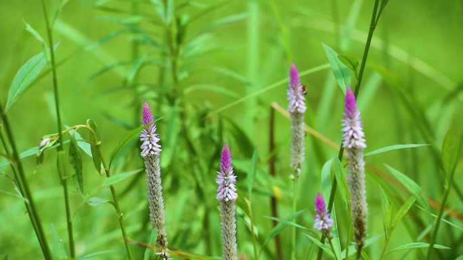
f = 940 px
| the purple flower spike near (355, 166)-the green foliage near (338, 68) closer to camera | purple flower spike |
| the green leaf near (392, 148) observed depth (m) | 0.867 |
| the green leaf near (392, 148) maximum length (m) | 0.061 |
